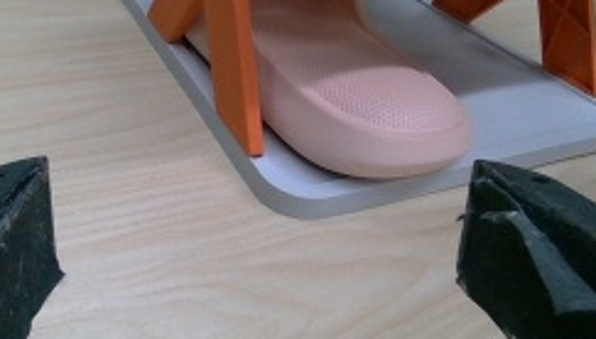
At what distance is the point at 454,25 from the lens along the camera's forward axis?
411mm

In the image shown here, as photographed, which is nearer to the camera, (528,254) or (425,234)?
(528,254)

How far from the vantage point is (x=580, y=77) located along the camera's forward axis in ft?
1.174

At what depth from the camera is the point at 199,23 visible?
279 millimetres

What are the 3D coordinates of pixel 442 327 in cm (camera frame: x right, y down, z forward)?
(5.1, 5.7, 20.2)

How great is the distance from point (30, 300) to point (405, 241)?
17.4 centimetres

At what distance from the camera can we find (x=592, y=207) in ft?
0.286

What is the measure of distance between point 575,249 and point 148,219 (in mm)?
159

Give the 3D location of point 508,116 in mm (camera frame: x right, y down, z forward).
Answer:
(115, -30, 317)

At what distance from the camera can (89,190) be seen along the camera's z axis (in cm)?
21.1

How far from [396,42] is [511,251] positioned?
298 mm

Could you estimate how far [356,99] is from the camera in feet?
0.762

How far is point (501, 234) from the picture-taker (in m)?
0.092

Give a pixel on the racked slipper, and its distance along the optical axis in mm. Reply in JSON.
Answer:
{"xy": [332, 77], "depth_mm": 242}

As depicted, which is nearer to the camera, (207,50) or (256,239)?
(256,239)

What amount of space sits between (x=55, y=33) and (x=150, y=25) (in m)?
0.059

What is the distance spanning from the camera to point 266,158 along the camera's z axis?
23.5 cm

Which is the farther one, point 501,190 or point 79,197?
point 79,197
